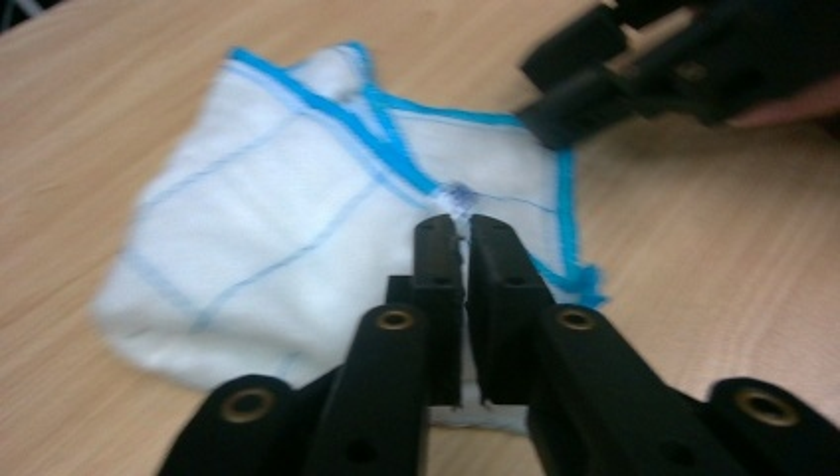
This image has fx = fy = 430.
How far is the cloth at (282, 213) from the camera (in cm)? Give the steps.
Physical size ~ 16.8 cm
Endpoints: (125, 246), (571, 155)
Size in pixels = sqrt((571 - 125)**2 + (246 - 155)**2) = 455 px
Distance from the camera = focal length * physical size / size in pixels = 430 * 16.8 / 455 = 15.9 cm
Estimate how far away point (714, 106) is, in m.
0.13
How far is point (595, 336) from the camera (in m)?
0.07
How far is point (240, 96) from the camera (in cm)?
18.1
